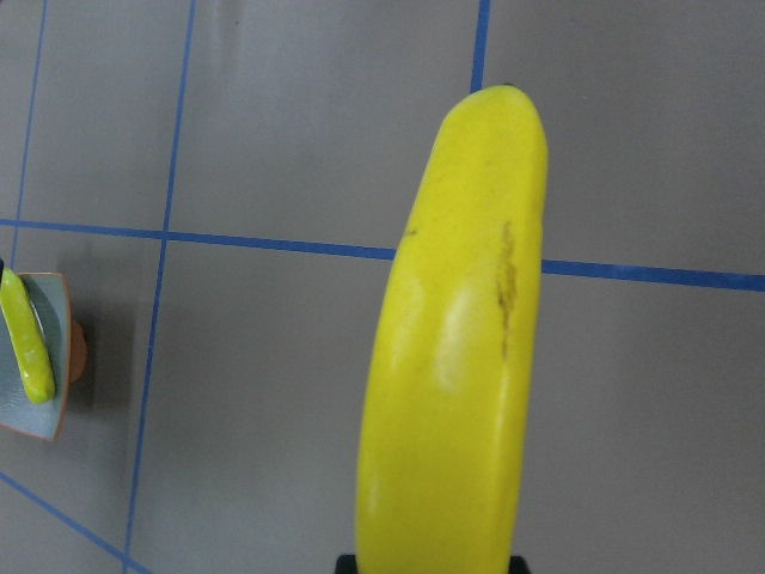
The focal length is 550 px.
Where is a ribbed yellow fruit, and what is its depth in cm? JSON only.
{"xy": [450, 371], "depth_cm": 11.9}
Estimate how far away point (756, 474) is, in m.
0.335
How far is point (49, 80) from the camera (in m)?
0.937
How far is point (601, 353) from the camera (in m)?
0.392
